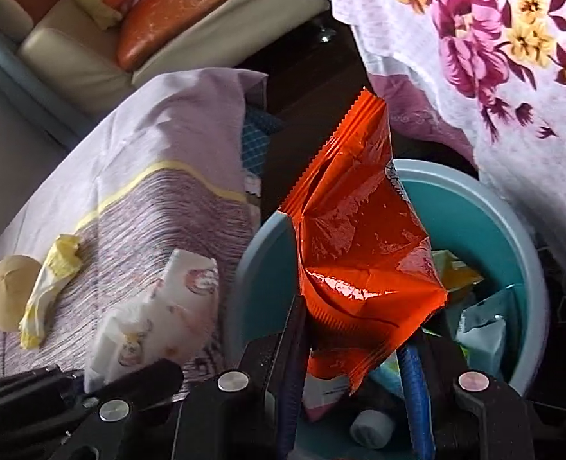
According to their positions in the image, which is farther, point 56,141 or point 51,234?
point 56,141

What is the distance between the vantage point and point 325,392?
294 mm

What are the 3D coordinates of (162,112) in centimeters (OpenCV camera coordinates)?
(-14.3, -13.2, 43.0)

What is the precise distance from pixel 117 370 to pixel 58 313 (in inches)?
10.21

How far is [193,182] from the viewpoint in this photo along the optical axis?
376mm

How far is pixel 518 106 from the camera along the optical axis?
0.222 meters

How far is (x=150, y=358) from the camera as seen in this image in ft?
0.573

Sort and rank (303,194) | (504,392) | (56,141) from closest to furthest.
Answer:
(504,392)
(303,194)
(56,141)

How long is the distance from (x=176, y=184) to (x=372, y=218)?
27.1cm

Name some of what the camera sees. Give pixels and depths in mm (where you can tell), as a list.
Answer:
- crumpled yellow wrapper (48, 284): 354 mm
- sofa (103, 46): 1067 mm
- orange snack wrapper (360, 258): 114 mm
- bin (536, 284): 195 mm
- round beige ball (9, 287)

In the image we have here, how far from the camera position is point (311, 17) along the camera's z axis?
1094mm

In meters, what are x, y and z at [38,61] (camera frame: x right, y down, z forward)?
(-0.742, -0.466, 0.918)

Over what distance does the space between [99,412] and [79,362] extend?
0.291m

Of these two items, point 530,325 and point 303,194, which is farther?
point 530,325

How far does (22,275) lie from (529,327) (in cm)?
48.5

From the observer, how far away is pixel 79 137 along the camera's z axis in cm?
113.4

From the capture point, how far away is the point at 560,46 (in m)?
0.152

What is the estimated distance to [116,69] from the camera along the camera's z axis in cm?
106.0
